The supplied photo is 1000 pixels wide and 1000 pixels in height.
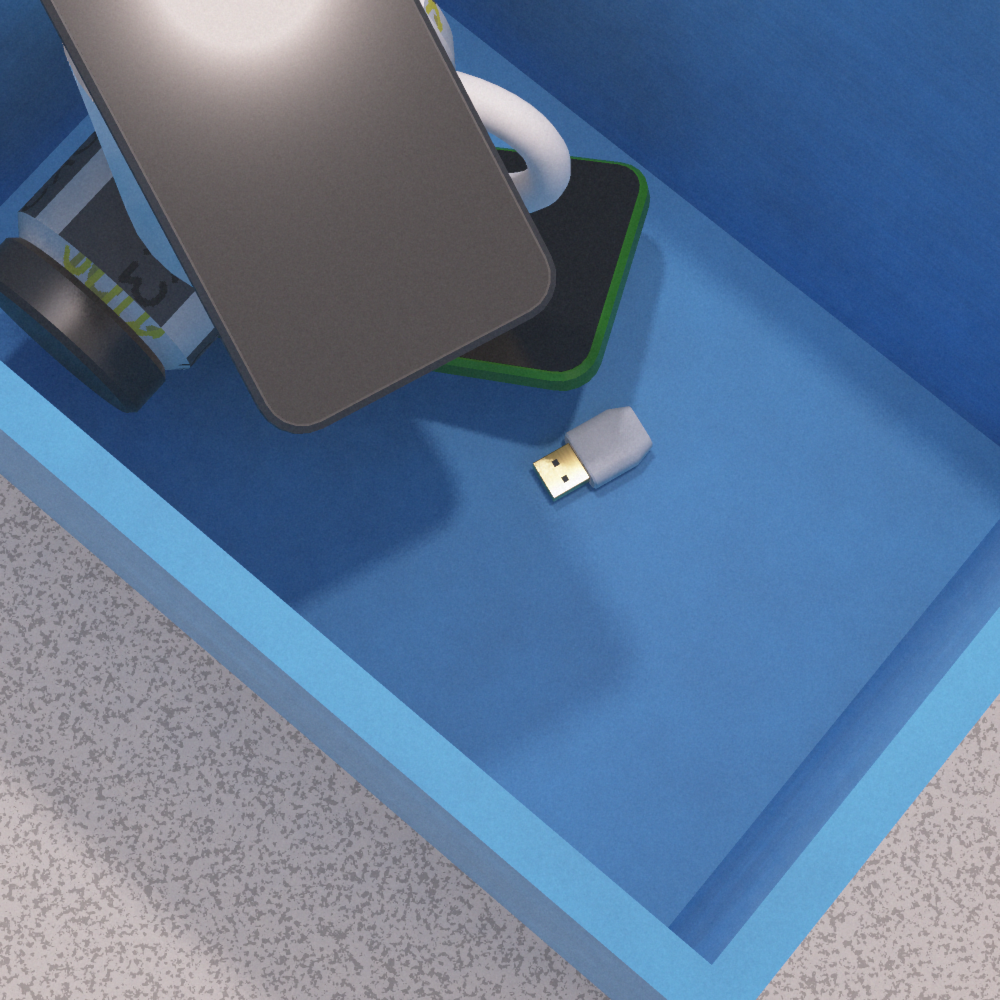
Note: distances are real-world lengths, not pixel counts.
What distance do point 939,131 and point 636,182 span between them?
0.387 feet

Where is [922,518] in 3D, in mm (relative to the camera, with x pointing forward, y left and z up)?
(600, -120, -5)

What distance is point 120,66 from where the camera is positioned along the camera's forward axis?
1.422ft

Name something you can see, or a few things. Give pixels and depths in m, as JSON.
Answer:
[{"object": "plug", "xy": [594, 452], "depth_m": 0.594}]

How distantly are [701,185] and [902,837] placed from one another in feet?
0.629

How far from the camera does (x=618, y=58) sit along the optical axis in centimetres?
57.1

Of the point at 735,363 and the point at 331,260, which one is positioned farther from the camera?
the point at 735,363

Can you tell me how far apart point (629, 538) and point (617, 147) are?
0.118 metres

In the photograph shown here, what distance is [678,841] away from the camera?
0.580 meters

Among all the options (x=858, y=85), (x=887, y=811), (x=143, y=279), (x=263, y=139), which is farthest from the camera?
(x=143, y=279)

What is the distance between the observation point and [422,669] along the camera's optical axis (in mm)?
591

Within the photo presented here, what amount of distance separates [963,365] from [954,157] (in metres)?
0.106

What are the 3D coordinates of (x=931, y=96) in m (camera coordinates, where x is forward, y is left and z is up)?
(0.466, -0.095, 0.089)

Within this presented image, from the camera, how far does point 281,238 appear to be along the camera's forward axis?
0.440 metres

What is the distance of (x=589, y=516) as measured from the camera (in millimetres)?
600

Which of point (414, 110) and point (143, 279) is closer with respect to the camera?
point (414, 110)

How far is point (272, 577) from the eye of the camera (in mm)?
596

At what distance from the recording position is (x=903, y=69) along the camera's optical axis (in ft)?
1.524
